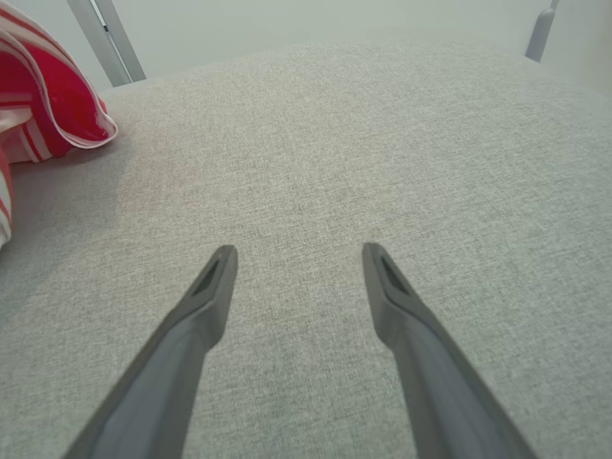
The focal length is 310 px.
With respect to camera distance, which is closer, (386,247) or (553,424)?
(553,424)

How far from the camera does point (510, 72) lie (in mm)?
283

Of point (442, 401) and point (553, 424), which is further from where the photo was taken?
point (553, 424)

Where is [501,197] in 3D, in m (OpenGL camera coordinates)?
(0.110, 0.018, -0.181)

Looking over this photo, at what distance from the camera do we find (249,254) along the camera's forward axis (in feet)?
0.554

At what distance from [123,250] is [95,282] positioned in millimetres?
23

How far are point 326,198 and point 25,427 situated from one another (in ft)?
0.600

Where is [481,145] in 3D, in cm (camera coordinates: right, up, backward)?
(11.6, 5.6, -21.2)

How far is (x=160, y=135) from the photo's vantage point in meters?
0.252

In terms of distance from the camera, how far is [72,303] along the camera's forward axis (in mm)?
157

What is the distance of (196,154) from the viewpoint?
0.750 feet

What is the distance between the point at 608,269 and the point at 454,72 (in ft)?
0.697

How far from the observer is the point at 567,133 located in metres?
0.214

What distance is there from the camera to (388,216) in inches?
7.04

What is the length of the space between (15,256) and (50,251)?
23mm

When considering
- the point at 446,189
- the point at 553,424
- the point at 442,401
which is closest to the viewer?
the point at 442,401

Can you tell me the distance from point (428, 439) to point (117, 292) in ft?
0.519

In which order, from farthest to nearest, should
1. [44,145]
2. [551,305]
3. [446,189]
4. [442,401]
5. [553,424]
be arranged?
[44,145]
[446,189]
[551,305]
[553,424]
[442,401]

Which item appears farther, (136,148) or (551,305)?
(136,148)

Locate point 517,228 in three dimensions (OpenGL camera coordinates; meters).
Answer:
(0.110, 0.001, -0.168)

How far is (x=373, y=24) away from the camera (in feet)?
2.316

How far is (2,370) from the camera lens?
13.8 centimetres

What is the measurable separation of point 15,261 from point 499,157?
30.6cm
